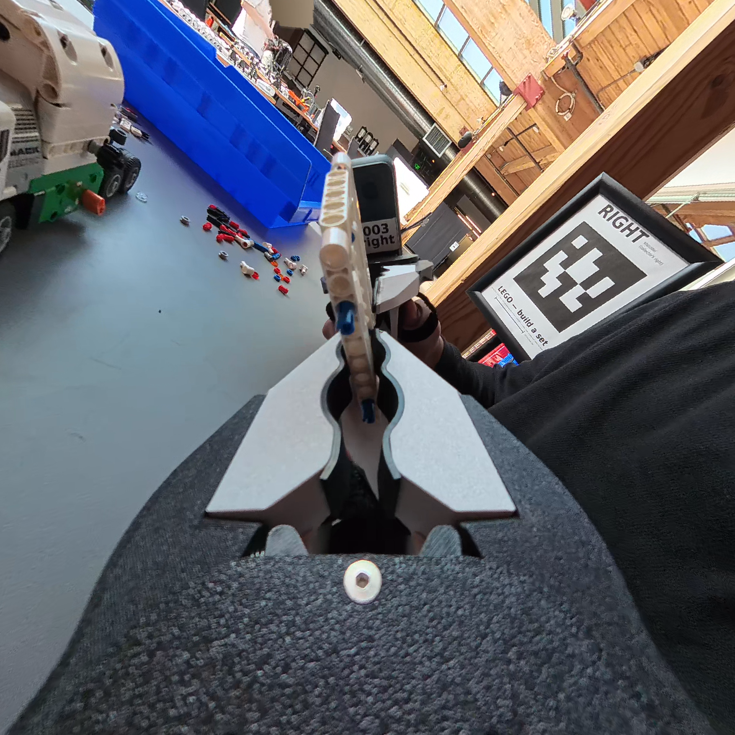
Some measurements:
[request] Which is at less depth: the surface at (216, 402) or the surface at (316, 307)?
[reply] Comparing how far the surface at (216, 402) and the surface at (316, 307) are from the camera, the nearer is the surface at (216, 402).
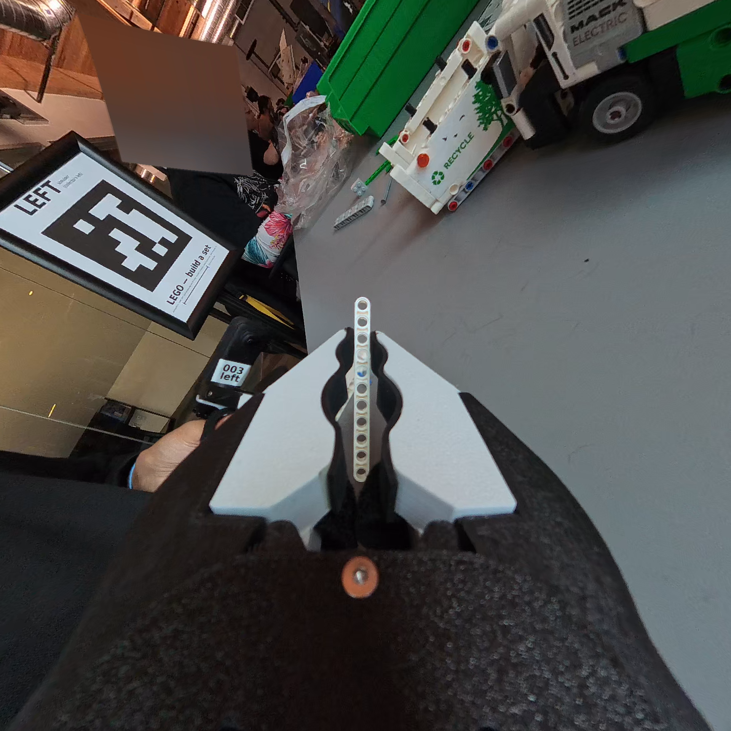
[request] Which is at less depth: the surface at (181, 580) or the surface at (491, 307)?
[reply] Comparing how far the surface at (181, 580) and the surface at (491, 307) are from the camera, the nearer is the surface at (181, 580).
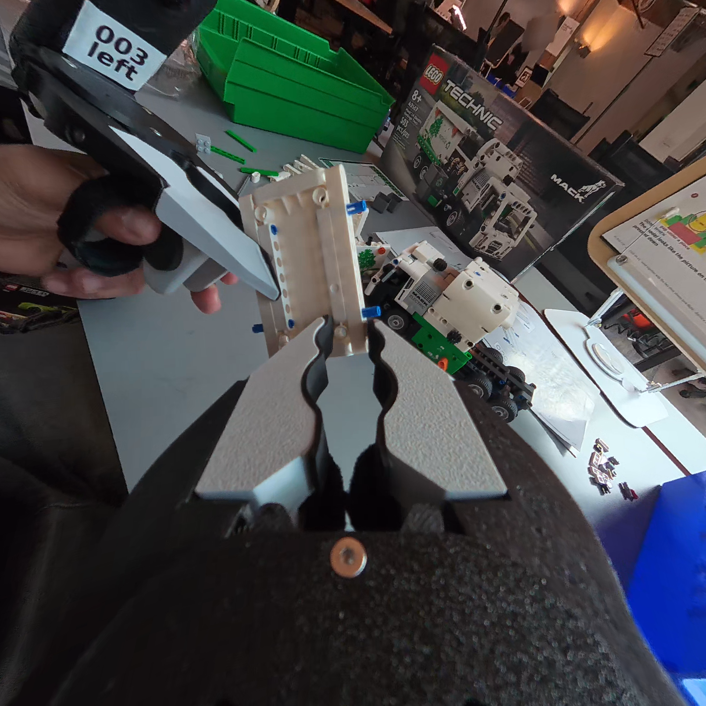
[request] Which is at less depth: the surface at (92, 598) or the surface at (202, 398)?
[reply] Comparing how far the surface at (92, 598) and the surface at (202, 398) are from the camera, the nearer is the surface at (92, 598).
